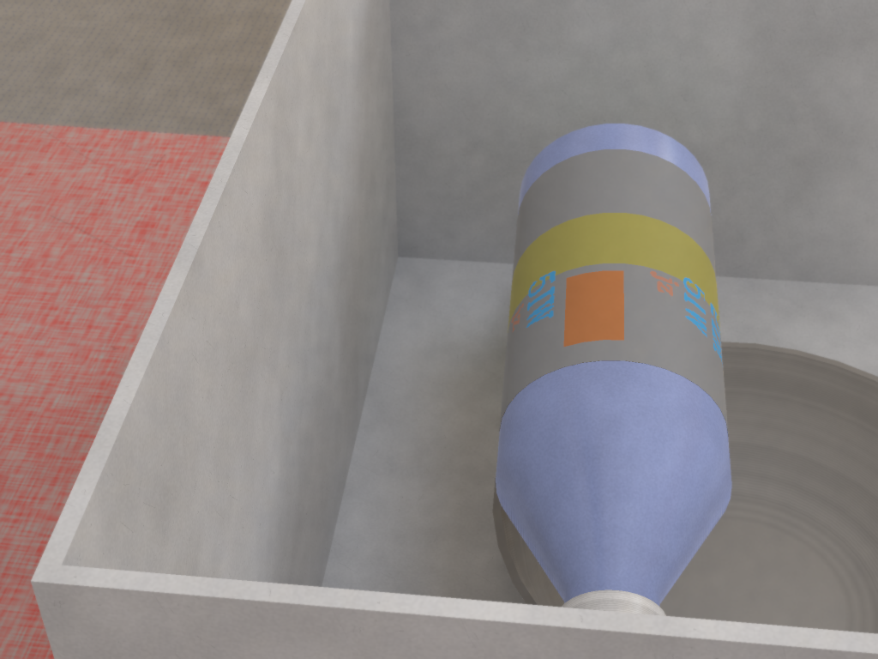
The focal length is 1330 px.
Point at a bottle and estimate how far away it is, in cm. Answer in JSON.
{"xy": [614, 369], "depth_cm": 38.2}
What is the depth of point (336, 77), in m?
0.47
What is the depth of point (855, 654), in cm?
21.9
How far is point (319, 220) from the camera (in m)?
0.46
